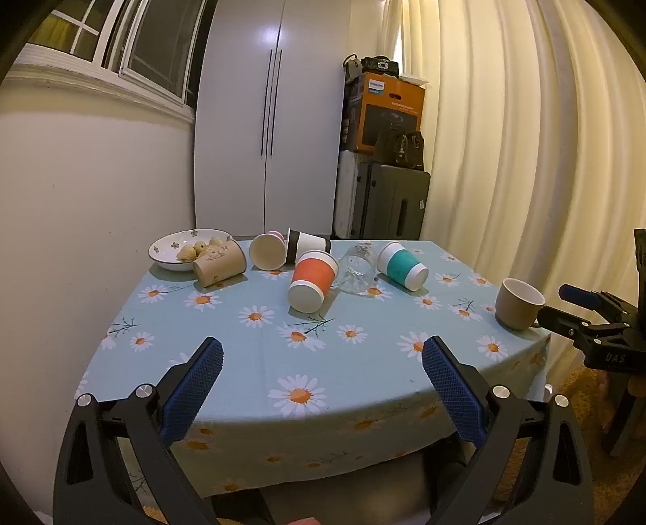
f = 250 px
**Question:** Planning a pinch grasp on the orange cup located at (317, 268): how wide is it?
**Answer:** Approx. 6.0 cm.

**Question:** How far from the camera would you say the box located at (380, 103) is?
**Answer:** Approx. 125.8 cm.

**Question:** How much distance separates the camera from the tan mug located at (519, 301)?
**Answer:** Approx. 33.3 cm.

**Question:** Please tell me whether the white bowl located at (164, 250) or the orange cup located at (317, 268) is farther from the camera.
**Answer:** The white bowl.

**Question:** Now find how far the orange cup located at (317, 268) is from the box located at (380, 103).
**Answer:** Approx. 138.6 cm.

